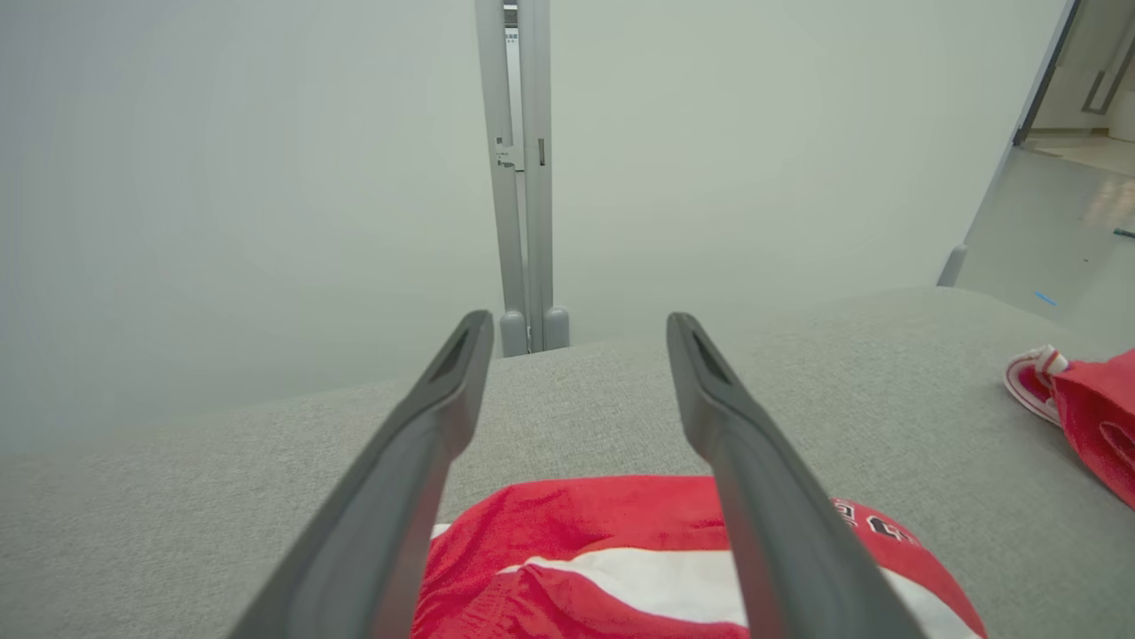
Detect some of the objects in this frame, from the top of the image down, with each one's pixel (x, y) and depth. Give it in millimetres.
1. white partition panel: [729, 163], 667 mm
2. white partition panel: [205, 205], 503 mm
3. red and white cloth: [616, 557], 185 mm

